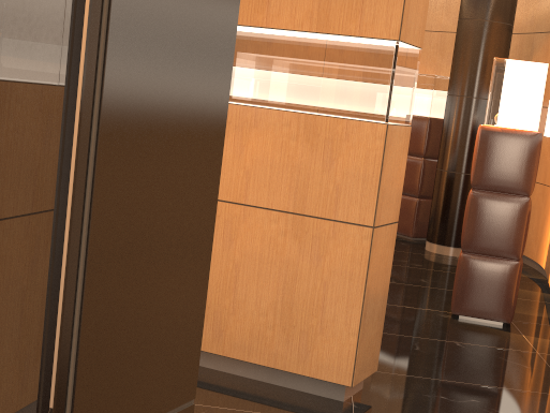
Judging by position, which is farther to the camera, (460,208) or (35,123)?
(460,208)

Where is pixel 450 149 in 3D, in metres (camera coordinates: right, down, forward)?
(1.96, -0.63, 10.55)

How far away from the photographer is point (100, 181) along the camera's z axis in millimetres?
1389

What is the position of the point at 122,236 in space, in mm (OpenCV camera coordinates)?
(-233, 46, 1465)

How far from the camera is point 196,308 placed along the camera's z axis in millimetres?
1726

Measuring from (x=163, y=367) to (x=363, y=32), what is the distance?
10.9ft

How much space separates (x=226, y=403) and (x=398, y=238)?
7125 millimetres

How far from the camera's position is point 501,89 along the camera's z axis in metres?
7.08

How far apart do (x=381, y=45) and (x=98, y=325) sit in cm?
345

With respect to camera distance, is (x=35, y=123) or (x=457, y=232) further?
(x=457, y=232)

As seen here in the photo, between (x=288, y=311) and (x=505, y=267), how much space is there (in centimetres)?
276

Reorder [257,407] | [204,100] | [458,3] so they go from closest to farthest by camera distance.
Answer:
[204,100] → [257,407] → [458,3]

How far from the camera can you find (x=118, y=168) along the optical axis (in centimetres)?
143

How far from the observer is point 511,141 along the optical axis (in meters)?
7.05

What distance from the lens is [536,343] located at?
22.2ft

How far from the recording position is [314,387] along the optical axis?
4.96m

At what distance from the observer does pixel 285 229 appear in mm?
4924

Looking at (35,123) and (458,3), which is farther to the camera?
(458,3)

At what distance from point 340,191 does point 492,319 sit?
2904 mm

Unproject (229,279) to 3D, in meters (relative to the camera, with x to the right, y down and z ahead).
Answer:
(-0.24, 0.39, 5.07)

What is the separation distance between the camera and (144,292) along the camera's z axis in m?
1.55

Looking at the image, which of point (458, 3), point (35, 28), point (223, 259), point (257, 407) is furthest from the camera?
point (458, 3)

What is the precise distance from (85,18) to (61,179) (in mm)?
227
